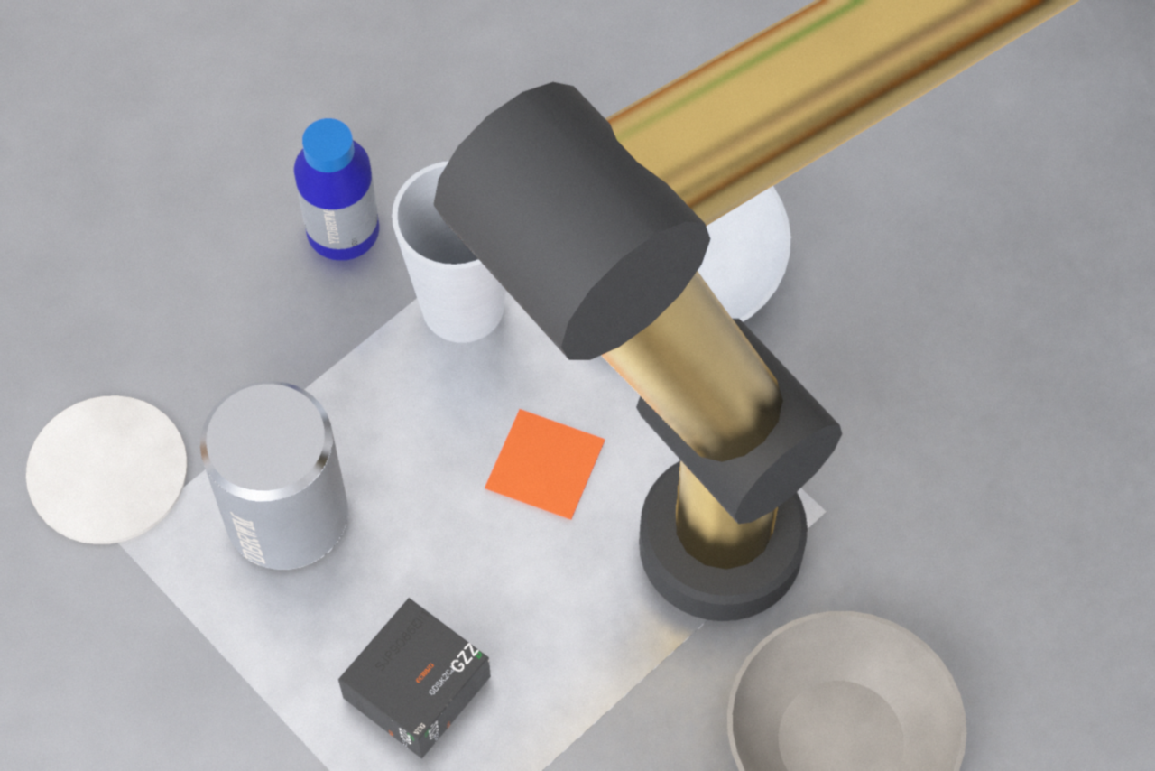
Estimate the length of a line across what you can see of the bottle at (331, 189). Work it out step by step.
Physical size ≈ 4.5 cm
Endpoints: (298, 195), (372, 183)
Apparent size = √((372 - 298)² + (195 - 183)²) = 75 px
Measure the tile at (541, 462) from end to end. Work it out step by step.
Physical size ≈ 5.6 cm
Endpoints: (501, 448), (588, 479)
Apparent size = √((588 - 501)² + (479 - 448)²) = 92 px
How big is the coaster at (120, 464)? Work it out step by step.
Physical size ≈ 9.6 cm
Endpoints: (30, 495), (183, 444)
Apparent size = √((183 - 30)² + (495 - 444)²) = 161 px
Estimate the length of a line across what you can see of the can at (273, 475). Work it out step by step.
Physical size ≈ 7.2 cm
Endpoints: (215, 495), (336, 454)
Apparent size = √((336 - 215)² + (495 - 454)²) = 128 px
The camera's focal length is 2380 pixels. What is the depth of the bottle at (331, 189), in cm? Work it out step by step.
Distance from the camera = focal length · physical size / apparent size = 2380 · 4.5 / 75 = 142.8 cm
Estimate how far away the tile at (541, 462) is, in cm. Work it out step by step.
Distance from the camera = focal length · physical size / apparent size = 2380 · 5.6 / 92 = 144.9 cm
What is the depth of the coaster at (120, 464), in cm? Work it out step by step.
Distance from the camera = focal length · physical size / apparent size = 2380 · 9.6 / 161 = 141.9 cm
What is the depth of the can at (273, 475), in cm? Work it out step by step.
Distance from the camera = focal length · physical size / apparent size = 2380 · 7.2 / 128 = 133.9 cm
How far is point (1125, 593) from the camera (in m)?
1.41
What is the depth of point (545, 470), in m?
1.44
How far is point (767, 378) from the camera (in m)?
1.19
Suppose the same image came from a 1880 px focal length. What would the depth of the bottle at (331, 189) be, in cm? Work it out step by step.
Distance from the camera = focal length · physical size / apparent size = 1880 · 4.5 / 75 = 112.8 cm
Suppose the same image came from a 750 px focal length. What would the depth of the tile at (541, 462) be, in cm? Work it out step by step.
Distance from the camera = focal length · physical size / apparent size = 750 · 5.6 / 92 = 45.7 cm
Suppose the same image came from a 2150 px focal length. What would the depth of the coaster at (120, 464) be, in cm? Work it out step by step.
Distance from the camera = focal length · physical size / apparent size = 2150 · 9.6 / 161 = 128.2 cm
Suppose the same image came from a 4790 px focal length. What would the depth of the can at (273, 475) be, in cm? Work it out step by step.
Distance from the camera = focal length · physical size / apparent size = 4790 · 7.2 / 128 = 269.4 cm
